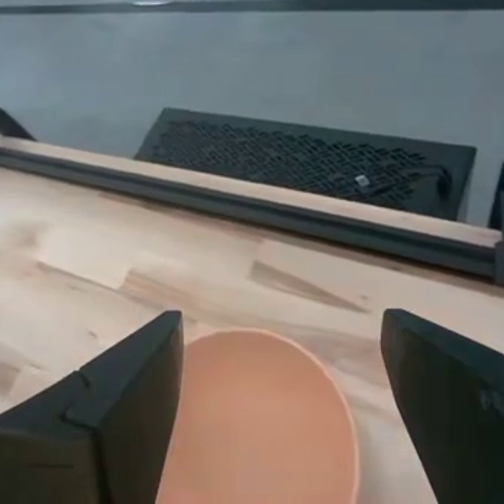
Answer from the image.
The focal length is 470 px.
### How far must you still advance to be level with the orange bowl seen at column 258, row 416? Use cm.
about 17.4 cm

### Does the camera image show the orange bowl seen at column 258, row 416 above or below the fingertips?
below

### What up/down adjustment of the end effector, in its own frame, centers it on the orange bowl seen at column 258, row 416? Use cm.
17.3 cm down

